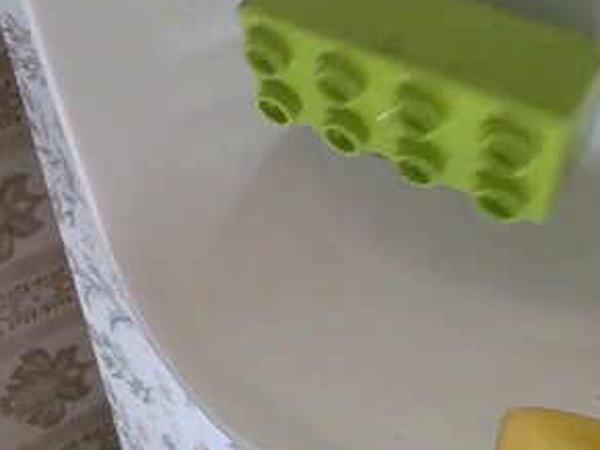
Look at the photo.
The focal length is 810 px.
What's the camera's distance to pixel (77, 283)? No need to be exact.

0.48 m.

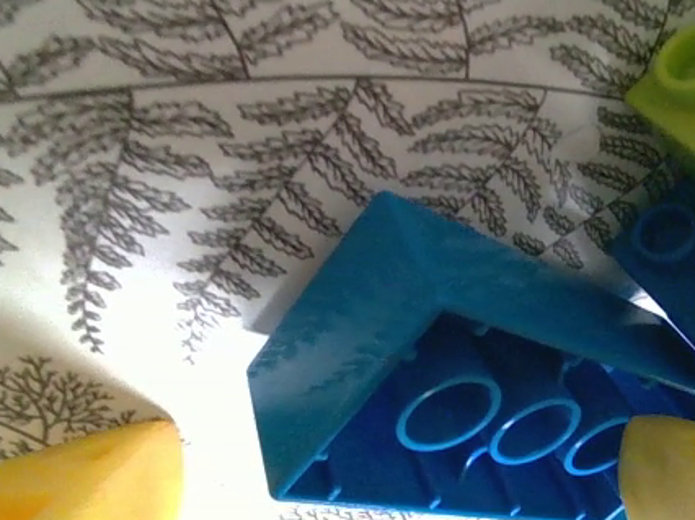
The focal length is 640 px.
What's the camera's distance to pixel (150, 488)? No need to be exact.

0.09 m.

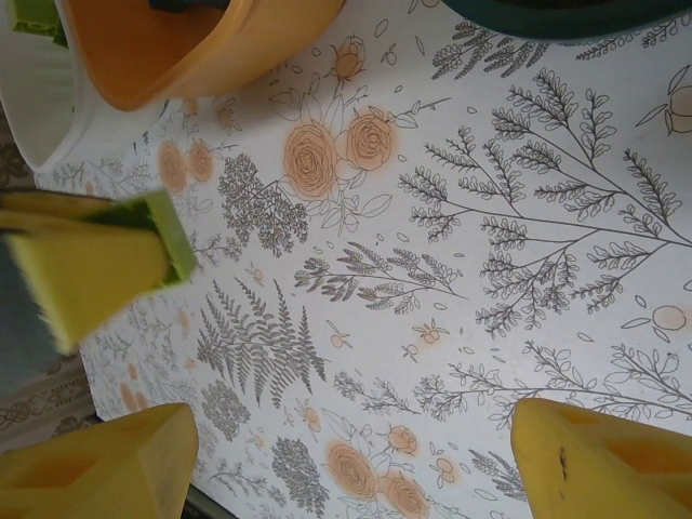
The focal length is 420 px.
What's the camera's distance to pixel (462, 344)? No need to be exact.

0.20 m.

